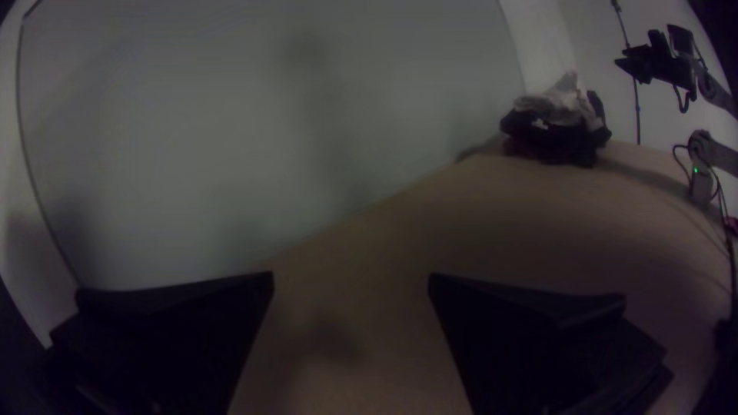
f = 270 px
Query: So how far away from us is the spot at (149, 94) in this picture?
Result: about 46.5 centimetres
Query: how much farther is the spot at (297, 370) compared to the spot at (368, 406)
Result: about 6.4 centimetres
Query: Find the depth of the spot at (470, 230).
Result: about 40.8 centimetres
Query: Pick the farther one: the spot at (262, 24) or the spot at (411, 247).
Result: the spot at (262, 24)
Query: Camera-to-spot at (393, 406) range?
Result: about 19.8 centimetres
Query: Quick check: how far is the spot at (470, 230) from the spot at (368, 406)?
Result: about 31.3 centimetres
